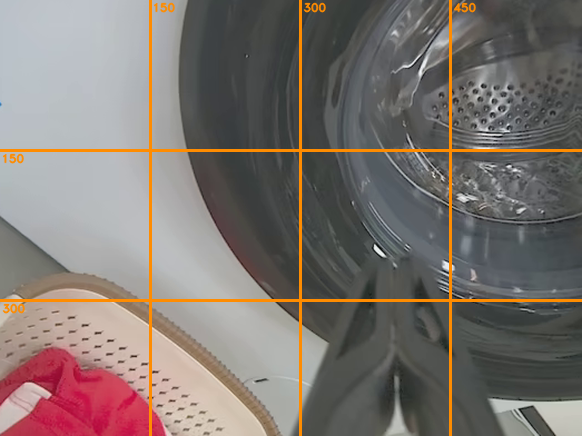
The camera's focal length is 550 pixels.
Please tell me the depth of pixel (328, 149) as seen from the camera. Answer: around 15.2 inches
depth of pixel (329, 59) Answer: around 13.4 inches
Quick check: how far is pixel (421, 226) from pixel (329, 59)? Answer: around 6.4 inches
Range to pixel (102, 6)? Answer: around 14.1 inches
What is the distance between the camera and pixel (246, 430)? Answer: around 19.9 inches
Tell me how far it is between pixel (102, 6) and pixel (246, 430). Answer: around 14.4 inches
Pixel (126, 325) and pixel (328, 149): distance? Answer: around 8.3 inches
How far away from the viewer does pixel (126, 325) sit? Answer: around 17.7 inches
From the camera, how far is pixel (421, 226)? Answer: around 16.9 inches
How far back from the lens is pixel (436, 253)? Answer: around 17.0 inches
